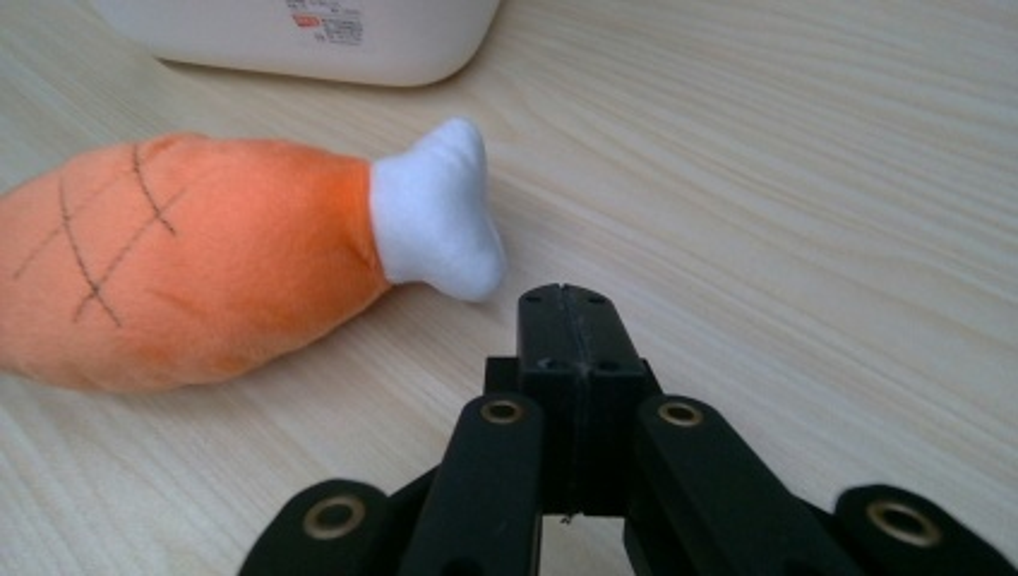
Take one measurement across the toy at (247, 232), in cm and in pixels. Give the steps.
Actual size ≈ 6.2 cm
Endpoints: (243, 141), (254, 366)
Size in pixels = √((254 − 243)² + (366 − 141)²) = 225 px
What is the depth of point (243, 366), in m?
0.142
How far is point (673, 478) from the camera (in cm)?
6.0
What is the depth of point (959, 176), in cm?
18.6
